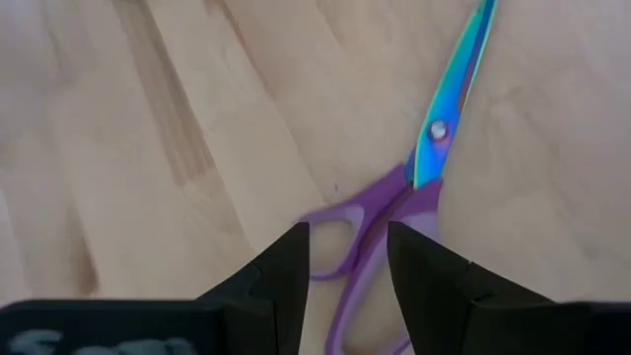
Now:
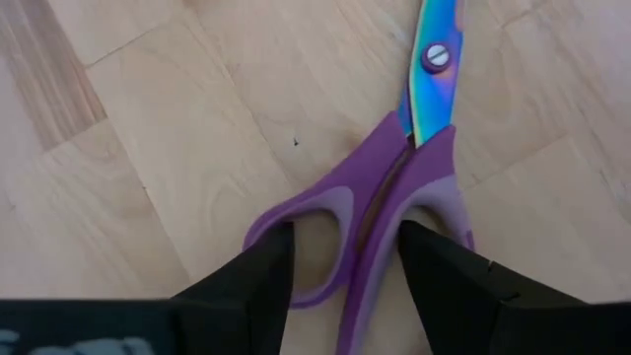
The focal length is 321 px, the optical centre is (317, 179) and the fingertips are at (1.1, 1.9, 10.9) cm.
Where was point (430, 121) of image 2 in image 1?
[426, 173]
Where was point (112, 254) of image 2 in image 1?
[215, 257]
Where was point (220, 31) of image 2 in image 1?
[289, 109]
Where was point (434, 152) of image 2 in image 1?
[426, 193]
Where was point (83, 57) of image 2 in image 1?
[202, 124]
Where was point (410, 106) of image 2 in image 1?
[414, 162]
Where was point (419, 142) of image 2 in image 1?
[416, 186]
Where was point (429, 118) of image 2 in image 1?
[426, 171]
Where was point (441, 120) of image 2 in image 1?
[434, 173]
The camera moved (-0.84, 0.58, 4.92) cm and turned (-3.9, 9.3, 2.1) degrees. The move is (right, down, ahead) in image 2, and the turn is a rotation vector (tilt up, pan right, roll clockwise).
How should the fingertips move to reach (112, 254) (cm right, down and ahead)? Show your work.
Match in image 1: (215, 257)
Lens distortion: small
Without the rotation = (215, 257) rotated by (3.9, -9.3, -2.1) degrees = (159, 243)
Disparity in x = 159 - 112 = 47 px
Pixels from centre = 159 - 317 = -158 px
Depth = (focal length × move right - pixels from centre × move ahead) / disparity = (321 × (-0.84) - (-158) × 4.92) / 47 = (-269.64 - (-777.36)) / 47 = 507.72 / 47 = 10.8 cm
Right of the camera = (x - centre x) × depth / focal length = (112 - 317) × 10.8 / 321 = -6.9 cm
Down from the camera = (y - centre y) × depth / focal length = (254 - 179) × 10.8 / 321 = 2.5 cm
Offset = (right, down, depth) - fingertips = (-6.9, 2.5, 10.8) - (1.1, 1.9, 10.9) = (-8.0, 0.6, -0.1) cm
Between the fingers? no
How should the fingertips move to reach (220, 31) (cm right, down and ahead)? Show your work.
Match in image 1: (289, 109)
Lens distortion: small
Without the rotation = (289, 109) rotated by (3.9, -9.3, -2.1) degrees = (231, 85)
Disparity in y = 85 - 31 = 54 px
Pixels from centre = 85 - 179 = -94 px
Depth = (focal length × move down - pixels from centre × move ahead) / disparity = (321 × 0.58 - (-94) × 4.92) / 54 = (186.18 - (-462.48)) / 54 = 648.66 / 54 = 12.0 cm
Right of the camera = (x - centre x) × depth / focal length = (220 - 317) × 12.0 / 321 = -3.6 cm
Down from the camera = (y - centre y) × depth / focal length = (31 - 179) × 12.0 / 321 = -5.5 cm
Offset = (right, down, depth) - fingertips = (-3.6, -5.5, 12.0) - (1.1, 1.9, 10.9) = (-4.7, -7.4, 1.1) cm
Between the fingers? no
